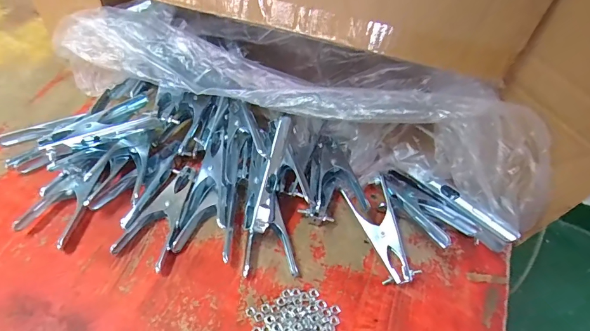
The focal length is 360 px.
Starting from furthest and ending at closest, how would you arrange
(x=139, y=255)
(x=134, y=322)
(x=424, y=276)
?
(x=424, y=276)
(x=139, y=255)
(x=134, y=322)

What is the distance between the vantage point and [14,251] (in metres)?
0.377

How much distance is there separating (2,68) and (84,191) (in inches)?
11.81

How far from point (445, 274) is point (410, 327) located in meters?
0.088

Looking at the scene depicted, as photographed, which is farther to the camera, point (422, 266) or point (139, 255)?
point (422, 266)

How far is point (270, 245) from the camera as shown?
0.429 metres

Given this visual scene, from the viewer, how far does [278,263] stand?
41.8cm

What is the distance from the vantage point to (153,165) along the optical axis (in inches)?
17.74

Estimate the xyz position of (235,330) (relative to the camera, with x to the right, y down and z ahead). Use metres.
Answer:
(-0.062, 0.171, 0.365)

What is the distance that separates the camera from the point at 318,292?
402mm

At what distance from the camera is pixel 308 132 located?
51.3 cm

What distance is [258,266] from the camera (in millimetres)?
410

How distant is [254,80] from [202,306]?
0.878ft

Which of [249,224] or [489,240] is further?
[489,240]

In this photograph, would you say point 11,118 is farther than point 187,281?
Yes

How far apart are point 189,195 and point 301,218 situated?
0.464ft

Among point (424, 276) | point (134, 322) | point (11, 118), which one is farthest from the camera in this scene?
point (11, 118)

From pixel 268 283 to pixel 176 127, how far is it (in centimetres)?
25.9

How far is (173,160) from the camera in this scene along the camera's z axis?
1.524ft

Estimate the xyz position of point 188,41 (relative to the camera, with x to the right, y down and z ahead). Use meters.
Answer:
(-0.130, -0.150, 0.436)

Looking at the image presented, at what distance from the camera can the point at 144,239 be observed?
1.336 ft

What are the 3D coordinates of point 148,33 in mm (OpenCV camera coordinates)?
(-178, -159, 432)

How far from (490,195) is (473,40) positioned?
0.554 feet
